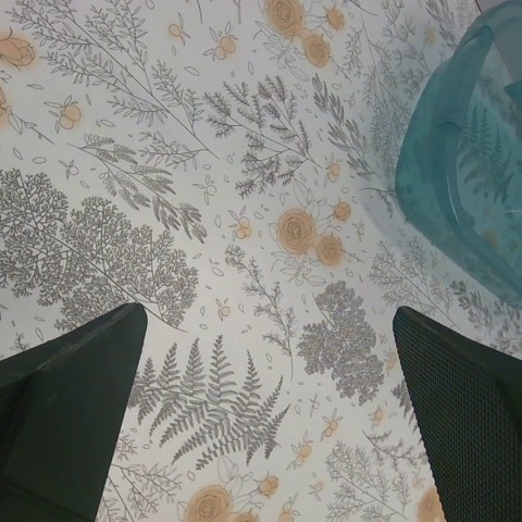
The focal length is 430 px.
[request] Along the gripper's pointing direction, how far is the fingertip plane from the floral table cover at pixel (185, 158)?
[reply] 17.8 cm from the fingertips.
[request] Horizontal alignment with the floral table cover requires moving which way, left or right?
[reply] Looks like left.
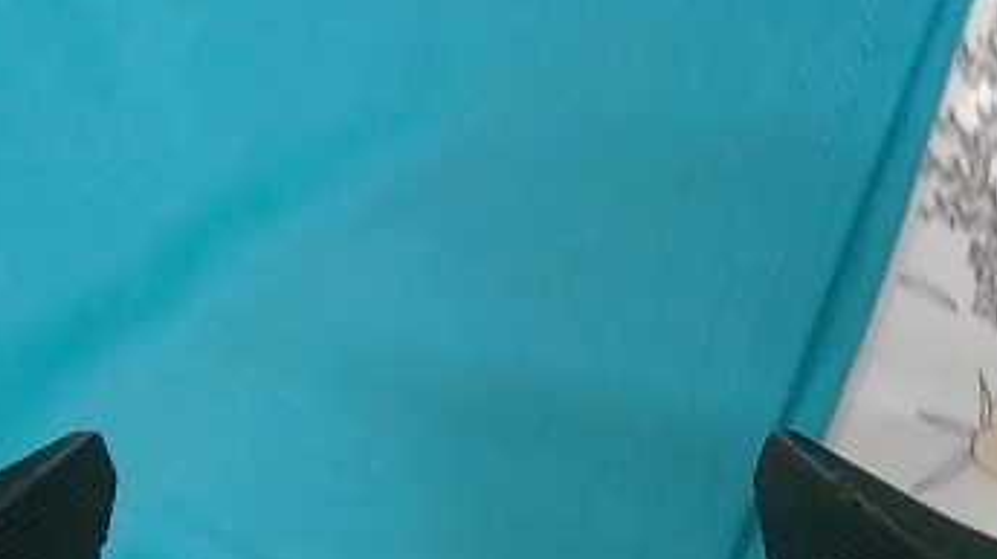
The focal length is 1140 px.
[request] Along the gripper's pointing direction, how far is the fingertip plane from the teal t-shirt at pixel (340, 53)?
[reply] 10.4 cm from the fingertips.
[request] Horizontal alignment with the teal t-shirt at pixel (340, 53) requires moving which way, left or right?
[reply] Looks like left.
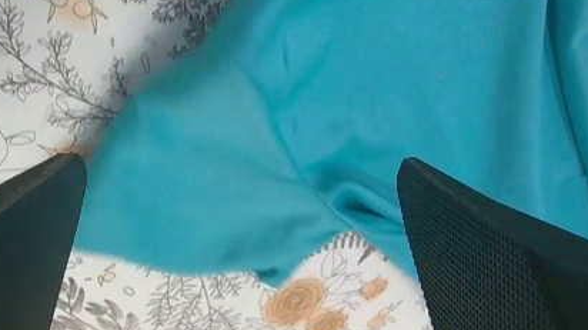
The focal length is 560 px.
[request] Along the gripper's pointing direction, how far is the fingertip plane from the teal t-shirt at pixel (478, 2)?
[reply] 12.0 cm from the fingertips.
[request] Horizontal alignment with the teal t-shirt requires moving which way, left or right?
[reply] Looks like right.
